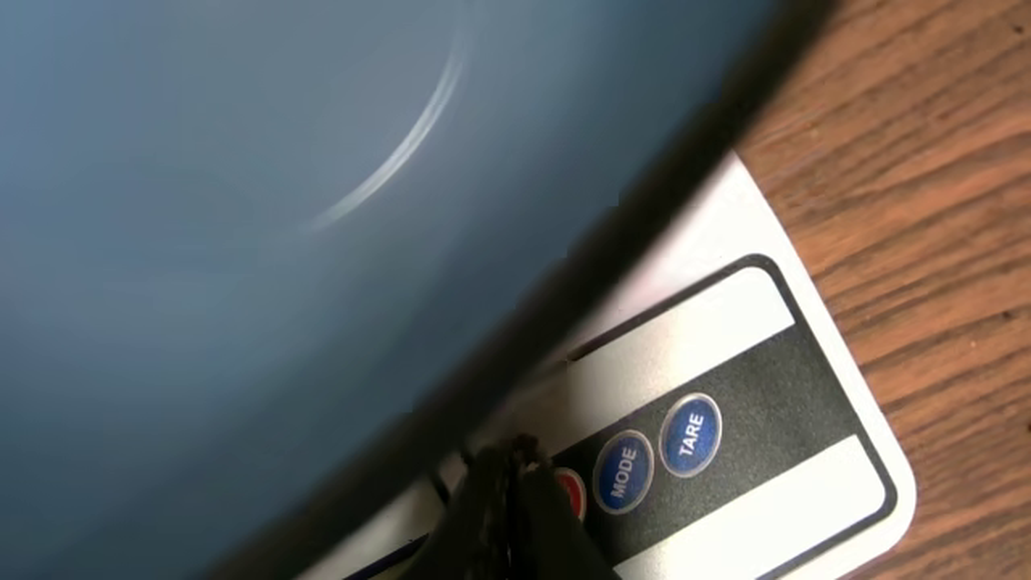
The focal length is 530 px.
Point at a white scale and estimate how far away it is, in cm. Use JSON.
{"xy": [703, 418], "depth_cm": 9.7}
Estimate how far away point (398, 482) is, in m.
0.098
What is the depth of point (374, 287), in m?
0.107
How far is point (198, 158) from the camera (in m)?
0.113
